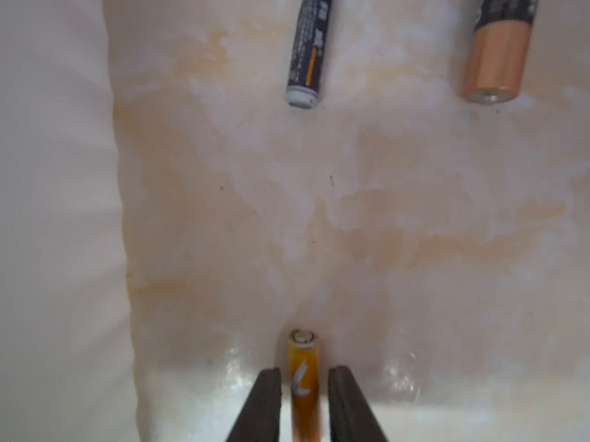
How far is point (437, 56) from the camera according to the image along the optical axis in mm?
89

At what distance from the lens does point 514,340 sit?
3.81 inches

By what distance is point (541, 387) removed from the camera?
0.322 ft

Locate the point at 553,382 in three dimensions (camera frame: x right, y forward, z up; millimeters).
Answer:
(91, 98, -53)

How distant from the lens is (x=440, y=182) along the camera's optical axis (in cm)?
9.3

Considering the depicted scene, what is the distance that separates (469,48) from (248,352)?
117mm

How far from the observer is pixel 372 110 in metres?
0.09

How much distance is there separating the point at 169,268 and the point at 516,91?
0.12 metres

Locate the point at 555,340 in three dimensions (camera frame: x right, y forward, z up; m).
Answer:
(0.090, 0.096, -0.039)

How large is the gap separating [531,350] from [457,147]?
71mm

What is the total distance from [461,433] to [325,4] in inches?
5.56

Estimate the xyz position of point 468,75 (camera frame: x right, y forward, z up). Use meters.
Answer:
(0.050, 0.082, 0.039)

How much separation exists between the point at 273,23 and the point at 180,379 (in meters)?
0.12

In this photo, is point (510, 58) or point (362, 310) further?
point (362, 310)

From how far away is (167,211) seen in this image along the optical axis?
98 millimetres

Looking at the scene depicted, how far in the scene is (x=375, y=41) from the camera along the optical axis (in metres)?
0.09

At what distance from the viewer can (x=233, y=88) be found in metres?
0.09

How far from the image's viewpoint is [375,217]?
0.10m

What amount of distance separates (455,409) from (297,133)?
0.11 meters
